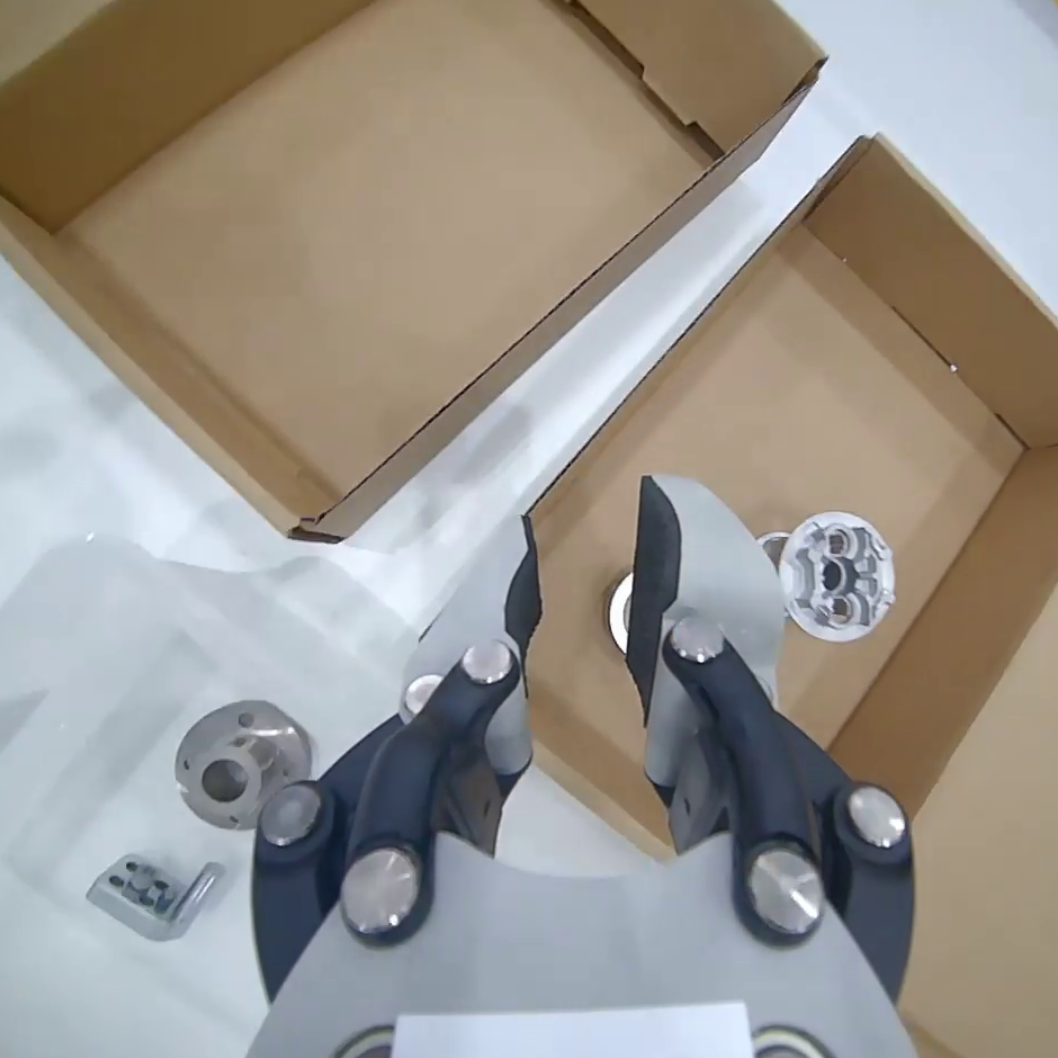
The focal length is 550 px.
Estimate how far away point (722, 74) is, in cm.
26.8
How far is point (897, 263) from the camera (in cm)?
29.4
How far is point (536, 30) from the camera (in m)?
0.295
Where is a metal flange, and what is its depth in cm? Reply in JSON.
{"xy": [241, 761], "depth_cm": 23.2}
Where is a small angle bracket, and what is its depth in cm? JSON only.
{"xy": [154, 889], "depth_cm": 22.5}
